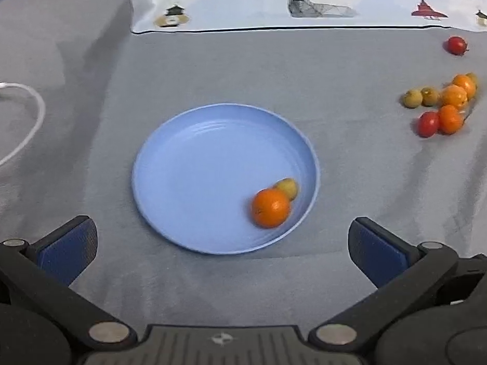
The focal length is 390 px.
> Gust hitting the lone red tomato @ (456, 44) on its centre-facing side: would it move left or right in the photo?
Right
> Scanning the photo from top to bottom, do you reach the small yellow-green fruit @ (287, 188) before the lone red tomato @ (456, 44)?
No
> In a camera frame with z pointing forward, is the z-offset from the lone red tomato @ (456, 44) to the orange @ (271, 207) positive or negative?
Negative
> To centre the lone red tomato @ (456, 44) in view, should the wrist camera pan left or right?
Right
